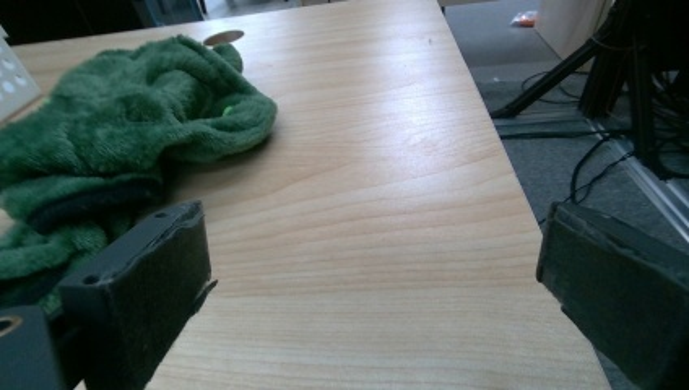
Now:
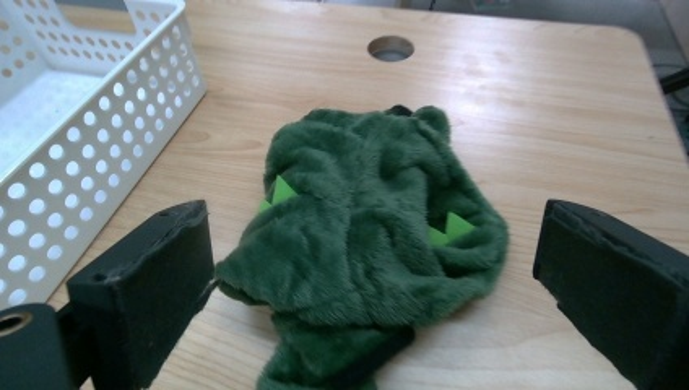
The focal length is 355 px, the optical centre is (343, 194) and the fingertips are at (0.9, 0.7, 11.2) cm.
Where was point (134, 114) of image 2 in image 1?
out of view
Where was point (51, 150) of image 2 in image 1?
out of view
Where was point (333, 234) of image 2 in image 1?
[73, 114]
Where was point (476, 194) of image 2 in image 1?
[250, 89]
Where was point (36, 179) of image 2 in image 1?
out of view
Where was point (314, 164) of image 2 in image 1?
[78, 81]
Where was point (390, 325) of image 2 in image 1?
[104, 163]
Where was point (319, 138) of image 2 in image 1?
[92, 67]
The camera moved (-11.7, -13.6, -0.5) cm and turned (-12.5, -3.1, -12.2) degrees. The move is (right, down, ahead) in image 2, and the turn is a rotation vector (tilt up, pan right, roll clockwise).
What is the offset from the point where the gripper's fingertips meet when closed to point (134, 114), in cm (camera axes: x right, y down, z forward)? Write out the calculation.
In image 1: out of view, so can't triangulate
Depth ~ 25.5 cm
Right of the camera ~ -15.2 cm
Down from the camera ~ -5.8 cm
From the fingertips = (right, down, depth) - fingertips = (-15.2, -5.8, 25.5) - (0.9, 0.7, 11.2) = (-16.1, -6.5, 14.3) cm
Would closing now pinch that exact spot? no
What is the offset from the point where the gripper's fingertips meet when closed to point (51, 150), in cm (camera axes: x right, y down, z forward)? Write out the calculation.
In image 1: out of view, so can't triangulate
Depth ~ 20.0 cm
Right of the camera ~ -16.7 cm
Down from the camera ~ -2.5 cm
From the fingertips = (right, down, depth) - fingertips = (-16.7, -2.5, 20.0) - (0.9, 0.7, 11.2) = (-17.6, -3.2, 8.8) cm
Would closing now pinch that exact spot? no
